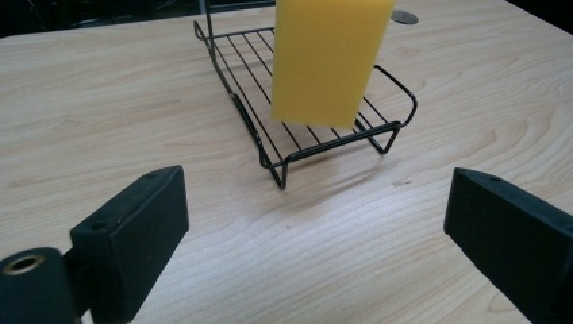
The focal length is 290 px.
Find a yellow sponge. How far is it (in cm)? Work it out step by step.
Location: (329, 30)
Endpoints: (274, 59), (373, 64)
Size in the image = √((373 − 274)² + (64 − 59)²) = 99 px
Actual size ≈ 6.6 cm
Distance = focal length × actual size / size in the image = 290 × 6.6 / 99 = 19.3 cm
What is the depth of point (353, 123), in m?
0.24
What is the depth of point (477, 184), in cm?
8.2
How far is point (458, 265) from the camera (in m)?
0.22
